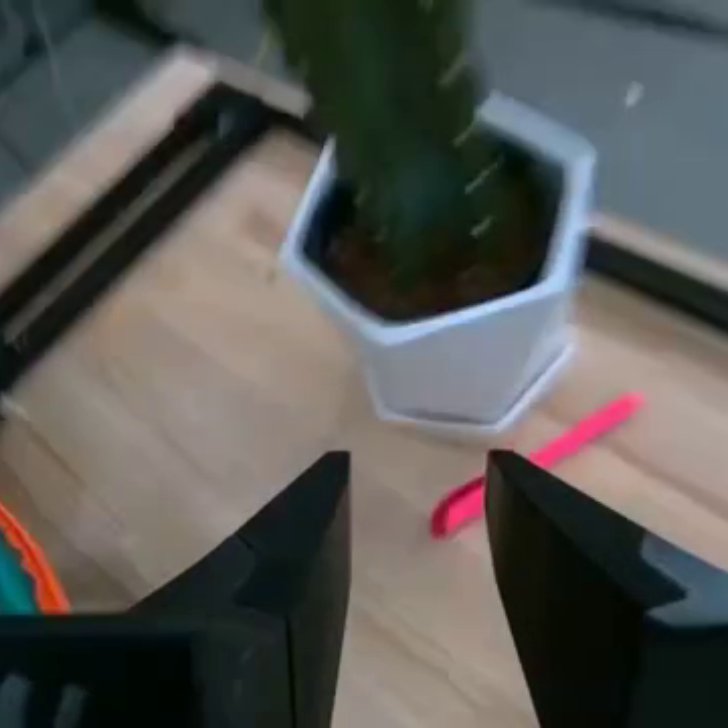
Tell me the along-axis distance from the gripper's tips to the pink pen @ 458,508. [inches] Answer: 8.7 in
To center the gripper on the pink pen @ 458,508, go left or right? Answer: Right
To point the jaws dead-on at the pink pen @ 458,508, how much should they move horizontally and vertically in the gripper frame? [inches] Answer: Right: 1.6 in and down: 5.9 in
